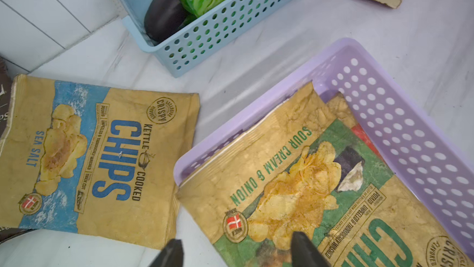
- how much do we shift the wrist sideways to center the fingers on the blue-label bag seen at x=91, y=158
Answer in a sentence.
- The sideways correction needed to align the end effector with the blue-label bag seen at x=91, y=158 is 19.6 centimetres left.
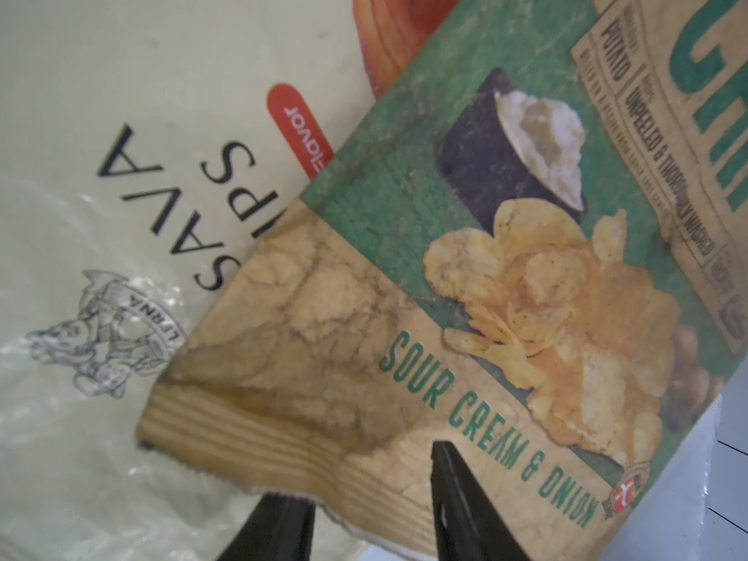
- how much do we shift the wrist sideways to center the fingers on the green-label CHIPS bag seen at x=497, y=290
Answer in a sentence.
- The sideways correction needed to align the end effector with the green-label CHIPS bag seen at x=497, y=290 is 3.9 centimetres right.
